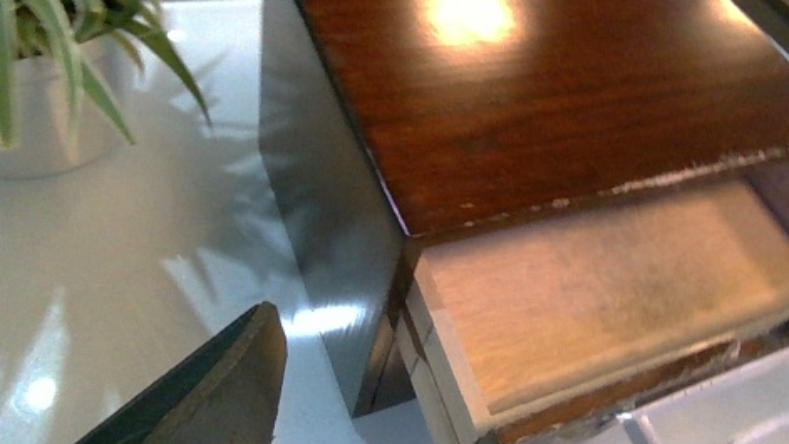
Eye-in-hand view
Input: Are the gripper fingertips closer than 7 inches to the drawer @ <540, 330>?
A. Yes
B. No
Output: B
